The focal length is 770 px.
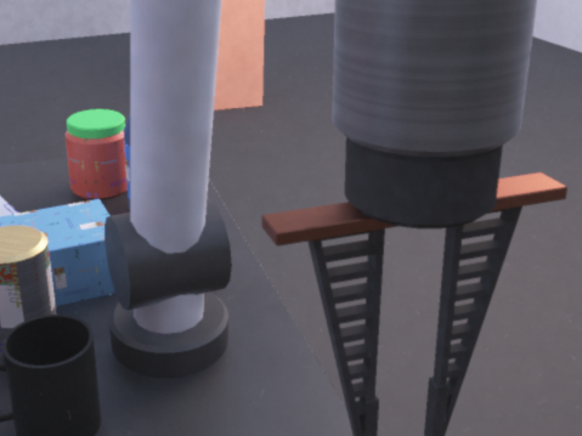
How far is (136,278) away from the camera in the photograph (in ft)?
2.126

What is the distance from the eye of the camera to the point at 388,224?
1.022 feet

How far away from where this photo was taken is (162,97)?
565 mm

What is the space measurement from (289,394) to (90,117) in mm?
503

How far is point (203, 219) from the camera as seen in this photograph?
66.7 centimetres

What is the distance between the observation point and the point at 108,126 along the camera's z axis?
97.6 centimetres

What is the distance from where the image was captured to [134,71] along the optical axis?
0.568 m

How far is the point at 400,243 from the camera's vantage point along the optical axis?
2.297 meters

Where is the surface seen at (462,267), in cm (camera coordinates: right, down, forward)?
(7.5, 2.2, 34.8)

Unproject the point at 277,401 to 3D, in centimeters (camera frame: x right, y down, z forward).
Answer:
(-1.2, 16.0, 68.0)

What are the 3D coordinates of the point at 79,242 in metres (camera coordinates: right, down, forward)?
(-0.216, 0.025, 0.779)

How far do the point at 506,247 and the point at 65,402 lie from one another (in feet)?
1.268

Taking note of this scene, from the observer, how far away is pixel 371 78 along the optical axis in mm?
274

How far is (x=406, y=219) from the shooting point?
0.295 metres
